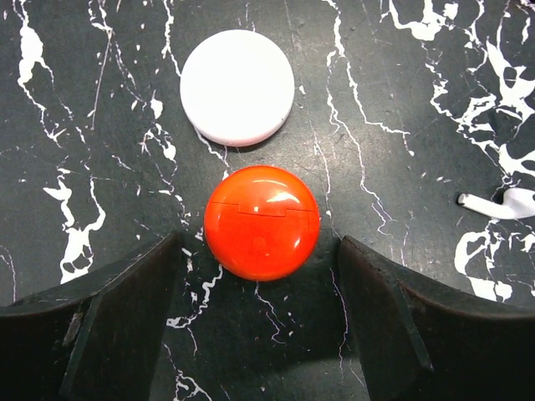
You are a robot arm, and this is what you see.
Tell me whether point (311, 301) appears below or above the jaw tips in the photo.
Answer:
In the photo, point (311, 301) is below the jaw tips.
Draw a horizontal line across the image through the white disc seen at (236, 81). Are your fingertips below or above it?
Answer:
The fingertips appear below the white disc seen at (236, 81) in the image.
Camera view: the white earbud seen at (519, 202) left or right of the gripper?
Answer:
My answer: right.
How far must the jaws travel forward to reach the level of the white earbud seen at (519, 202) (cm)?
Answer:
1.1cm or so.
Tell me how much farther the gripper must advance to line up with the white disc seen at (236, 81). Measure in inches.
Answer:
Around 1.9in to go.
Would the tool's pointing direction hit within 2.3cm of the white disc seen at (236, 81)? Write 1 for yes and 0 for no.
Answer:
0
